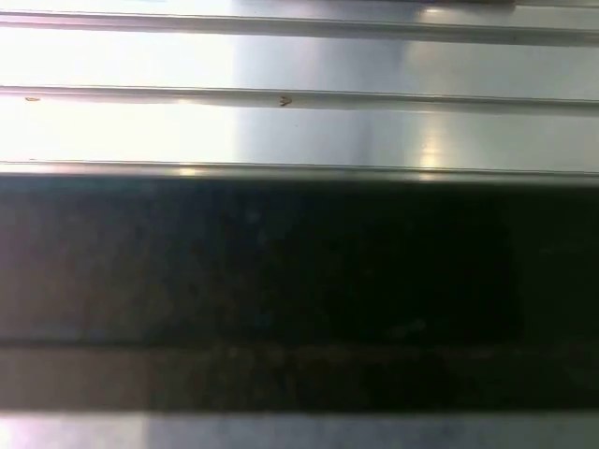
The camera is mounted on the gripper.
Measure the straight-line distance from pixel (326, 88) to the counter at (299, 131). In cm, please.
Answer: 2.7 cm
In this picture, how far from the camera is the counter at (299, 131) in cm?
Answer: 19.8 cm
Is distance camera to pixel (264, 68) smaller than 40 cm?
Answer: yes
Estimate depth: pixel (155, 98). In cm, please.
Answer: 19.7 cm
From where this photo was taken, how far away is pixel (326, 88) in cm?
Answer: 19.9 cm
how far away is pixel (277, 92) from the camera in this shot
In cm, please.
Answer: 20.0 cm
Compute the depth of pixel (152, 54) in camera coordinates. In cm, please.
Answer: 19.7 cm
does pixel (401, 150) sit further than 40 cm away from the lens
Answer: no
